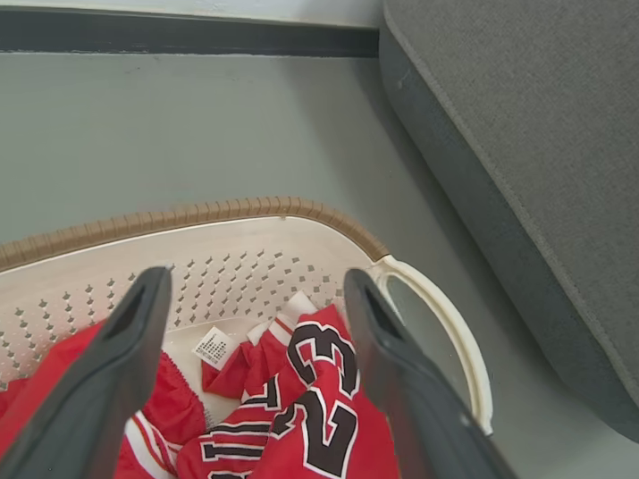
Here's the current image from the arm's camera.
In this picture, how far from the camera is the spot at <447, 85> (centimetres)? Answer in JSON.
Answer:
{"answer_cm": 45.7}
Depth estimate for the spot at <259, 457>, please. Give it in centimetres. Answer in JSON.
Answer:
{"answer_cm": 26.9}
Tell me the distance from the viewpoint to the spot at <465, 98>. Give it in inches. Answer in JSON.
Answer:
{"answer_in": 17.5}
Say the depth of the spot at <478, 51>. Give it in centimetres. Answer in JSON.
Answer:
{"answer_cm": 42.6}
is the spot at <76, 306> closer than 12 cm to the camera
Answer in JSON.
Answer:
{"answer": false}
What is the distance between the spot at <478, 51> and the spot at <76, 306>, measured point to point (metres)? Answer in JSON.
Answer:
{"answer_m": 0.402}
